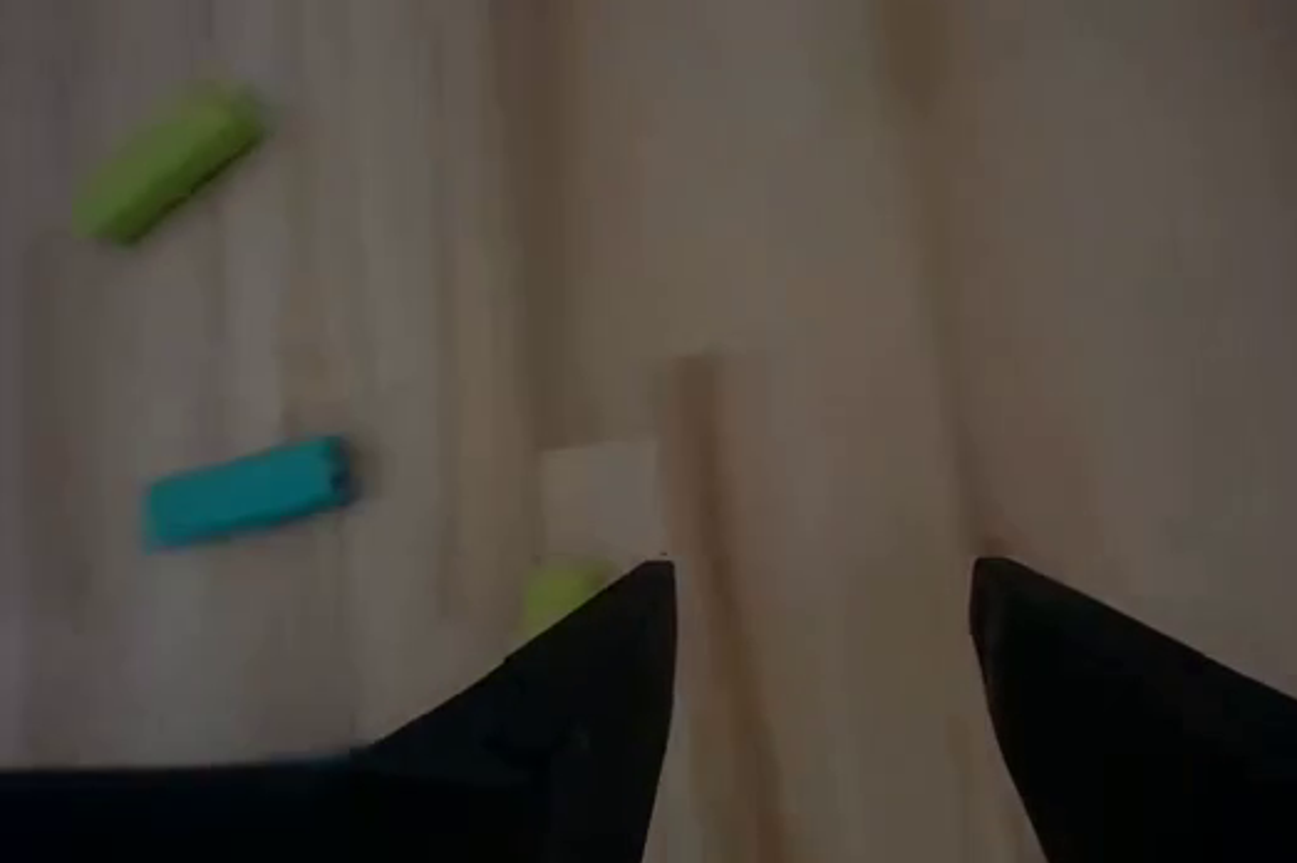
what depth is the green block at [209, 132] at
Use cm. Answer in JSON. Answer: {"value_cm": 29.4}
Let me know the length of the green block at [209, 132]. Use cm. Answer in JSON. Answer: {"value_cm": 8.4}
